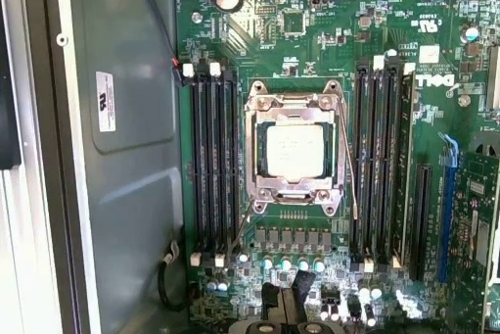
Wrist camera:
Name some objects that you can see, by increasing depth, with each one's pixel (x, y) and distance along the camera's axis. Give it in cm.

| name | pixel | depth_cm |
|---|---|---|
| black RAM slot | [393, 71] | 26.4 |
| black RAM slot | [361, 91] | 27.8 |
| black RAM slot | [375, 116] | 27.9 |
| black cable | [162, 294] | 27.9 |
| black RAM slot | [424, 172] | 28.0 |
| black RAM slot | [383, 104] | 28.1 |
| black RAM slot | [232, 84] | 29.2 |
| black RAM slot | [221, 149] | 30.3 |
| black RAM slot | [201, 144] | 30.7 |
| black RAM slot | [211, 154] | 30.7 |

